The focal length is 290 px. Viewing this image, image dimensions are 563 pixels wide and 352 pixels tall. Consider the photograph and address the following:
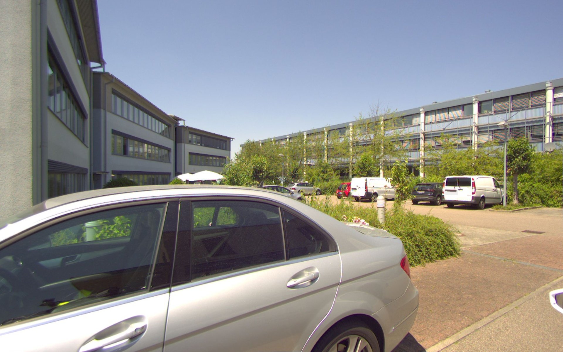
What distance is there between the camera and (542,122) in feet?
85.8

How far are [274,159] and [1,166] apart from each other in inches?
1774

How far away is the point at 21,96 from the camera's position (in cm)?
571

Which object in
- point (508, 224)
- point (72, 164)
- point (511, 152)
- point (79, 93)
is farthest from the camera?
point (511, 152)

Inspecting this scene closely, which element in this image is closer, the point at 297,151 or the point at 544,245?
the point at 544,245

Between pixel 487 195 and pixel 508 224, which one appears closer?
pixel 508 224

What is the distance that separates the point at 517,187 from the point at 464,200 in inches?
211

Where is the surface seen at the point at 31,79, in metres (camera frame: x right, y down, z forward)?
(-5.26, -1.99, 6.03)

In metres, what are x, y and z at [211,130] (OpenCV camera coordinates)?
(-12.86, -8.05, 51.39)

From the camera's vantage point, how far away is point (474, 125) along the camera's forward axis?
31.0 m

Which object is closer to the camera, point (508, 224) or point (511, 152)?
point (508, 224)

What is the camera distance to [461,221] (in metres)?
11.6

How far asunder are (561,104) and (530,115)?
7.35ft

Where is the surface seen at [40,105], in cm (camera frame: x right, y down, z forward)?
(-516, -148, 613)

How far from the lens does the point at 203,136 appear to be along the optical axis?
50452 millimetres

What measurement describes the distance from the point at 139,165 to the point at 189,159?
57.8 ft

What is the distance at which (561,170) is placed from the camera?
1763 centimetres

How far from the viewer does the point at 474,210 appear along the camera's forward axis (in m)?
14.7

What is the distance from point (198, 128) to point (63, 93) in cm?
3839

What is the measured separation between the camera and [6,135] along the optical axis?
5.63 metres

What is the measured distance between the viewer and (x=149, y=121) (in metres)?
32.7

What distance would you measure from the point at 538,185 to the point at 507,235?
13.6m

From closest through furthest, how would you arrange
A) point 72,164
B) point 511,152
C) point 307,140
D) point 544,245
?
point 544,245 < point 72,164 < point 511,152 < point 307,140
